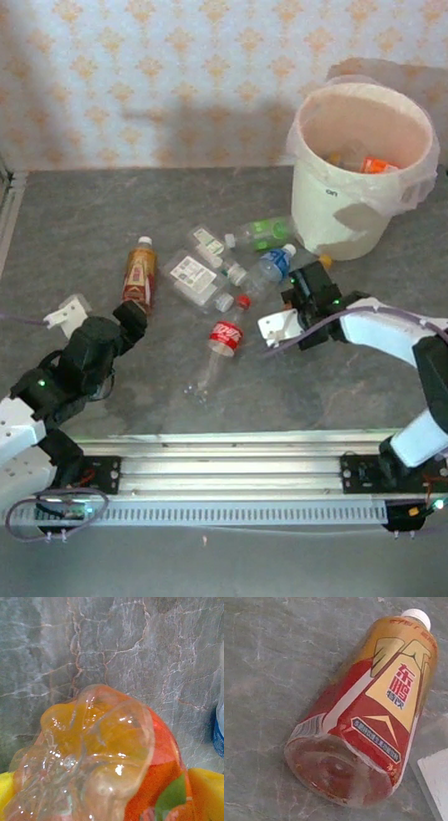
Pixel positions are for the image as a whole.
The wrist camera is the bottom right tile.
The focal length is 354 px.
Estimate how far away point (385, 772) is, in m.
0.20
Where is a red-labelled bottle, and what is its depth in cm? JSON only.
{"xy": [370, 716], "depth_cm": 20.5}
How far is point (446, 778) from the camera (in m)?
0.27
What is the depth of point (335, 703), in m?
0.21
